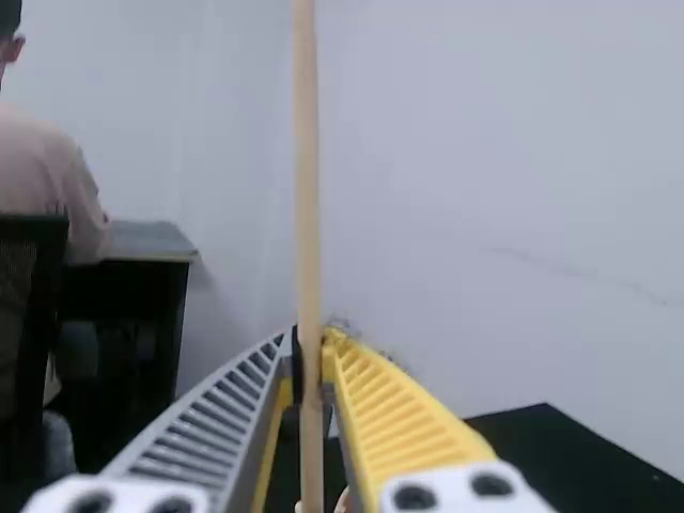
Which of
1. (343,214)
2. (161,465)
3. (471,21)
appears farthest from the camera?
(343,214)

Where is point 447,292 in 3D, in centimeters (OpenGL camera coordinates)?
(20.2, -7.3, -84.0)

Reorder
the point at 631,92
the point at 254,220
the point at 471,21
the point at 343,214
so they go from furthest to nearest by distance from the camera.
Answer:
the point at 254,220
the point at 343,214
the point at 471,21
the point at 631,92

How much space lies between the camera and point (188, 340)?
1.460m

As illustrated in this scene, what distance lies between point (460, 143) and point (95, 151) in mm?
962

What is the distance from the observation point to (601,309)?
2.048ft

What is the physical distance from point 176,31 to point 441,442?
1405 mm

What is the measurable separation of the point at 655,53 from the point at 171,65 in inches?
43.90

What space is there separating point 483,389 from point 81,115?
1.157 metres

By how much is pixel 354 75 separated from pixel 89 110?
704 millimetres

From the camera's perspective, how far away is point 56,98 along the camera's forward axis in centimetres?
123.2

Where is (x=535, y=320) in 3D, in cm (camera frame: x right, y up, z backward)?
(29.5, -10.1, -70.0)

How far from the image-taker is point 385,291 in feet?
3.209

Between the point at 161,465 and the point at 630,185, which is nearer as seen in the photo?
the point at 161,465

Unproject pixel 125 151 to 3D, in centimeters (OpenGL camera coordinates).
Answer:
(-54.9, 26.5, -130.8)

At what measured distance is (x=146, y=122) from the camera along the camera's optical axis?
1.309 metres

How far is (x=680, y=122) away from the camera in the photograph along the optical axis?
547mm

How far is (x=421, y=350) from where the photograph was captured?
89.1 centimetres

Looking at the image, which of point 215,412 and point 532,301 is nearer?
point 215,412

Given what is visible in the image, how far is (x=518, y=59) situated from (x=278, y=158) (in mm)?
795

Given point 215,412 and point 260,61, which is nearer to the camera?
point 215,412

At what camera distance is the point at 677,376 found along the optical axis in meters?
0.553

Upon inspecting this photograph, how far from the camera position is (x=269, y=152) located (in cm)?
140.2
